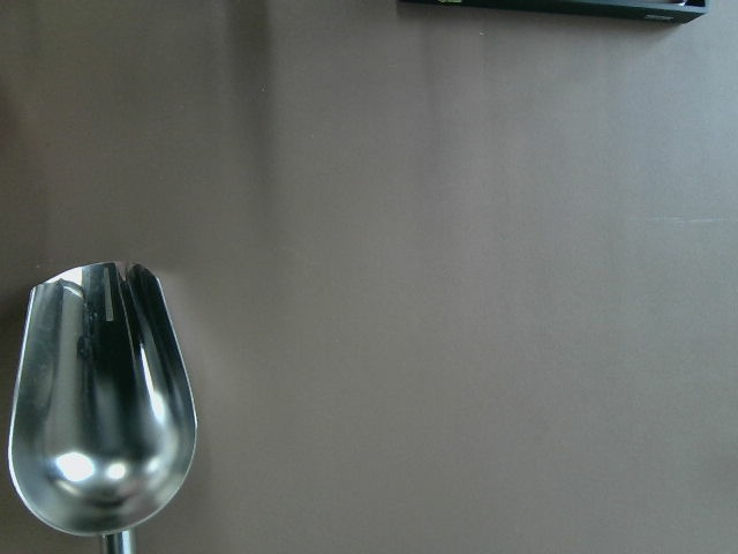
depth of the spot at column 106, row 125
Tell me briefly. Looks like 32.1 cm.
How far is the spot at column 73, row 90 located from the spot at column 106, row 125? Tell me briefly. Estimated: 2.8 cm.
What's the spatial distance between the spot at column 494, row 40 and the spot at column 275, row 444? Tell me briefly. About 30.1 cm apart.
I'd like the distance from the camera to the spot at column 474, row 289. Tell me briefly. Looks like 35.6 cm.
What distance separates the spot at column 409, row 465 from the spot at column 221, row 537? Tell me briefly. Around 12.7 cm, point to point.
